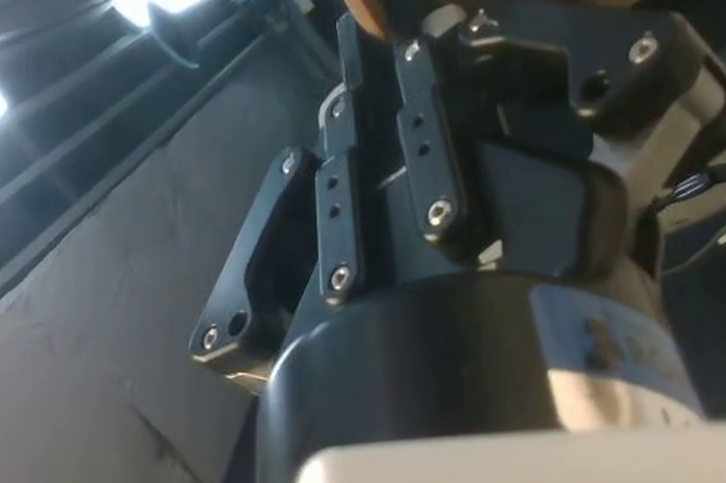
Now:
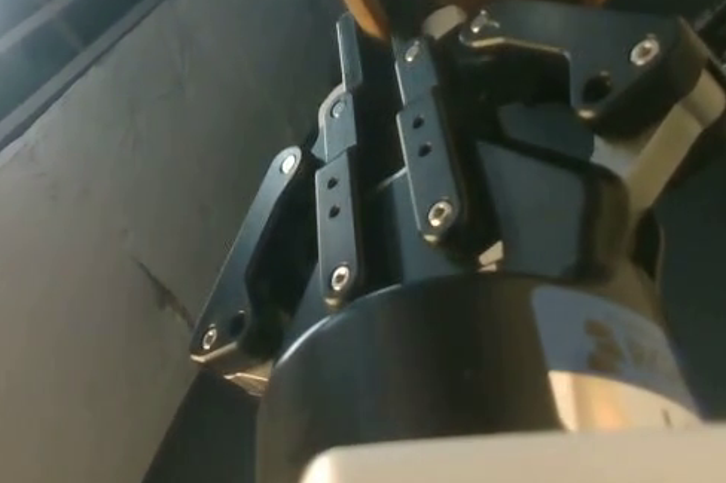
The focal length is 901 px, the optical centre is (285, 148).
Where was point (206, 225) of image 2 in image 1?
[203, 370]
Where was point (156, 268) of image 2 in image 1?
[155, 417]
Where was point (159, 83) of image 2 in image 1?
[153, 229]
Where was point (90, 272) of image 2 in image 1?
[86, 424]
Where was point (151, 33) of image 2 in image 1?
[143, 181]
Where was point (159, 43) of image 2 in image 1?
[152, 190]
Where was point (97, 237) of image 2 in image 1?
[93, 387]
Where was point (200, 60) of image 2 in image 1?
[191, 205]
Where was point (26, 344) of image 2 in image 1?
out of view
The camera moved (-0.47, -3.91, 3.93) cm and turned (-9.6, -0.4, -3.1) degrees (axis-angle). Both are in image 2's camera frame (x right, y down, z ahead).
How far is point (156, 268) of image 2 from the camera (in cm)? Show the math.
In image 1: (155, 417)
Lens distortion: small
Without the rotation = (155, 417) rotated by (9.6, 0.4, 3.1) degrees = (156, 252)
Parallax in y = 252 - 268 = -16 px
Pixels from centre = 252 - 148 = 104 px
Depth = (focal length · move down - pixels from centre · move ahead) / parallax = (901 · (-3.91) - 104 · 3.93) / (-16) = (-3522.91 - 408.72) / (-16) = -3931.63 / (-16) = 245.7 cm
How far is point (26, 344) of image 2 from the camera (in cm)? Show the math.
In image 1: out of view, so can't triangulate
Estimated depth ≈ 201.3 cm
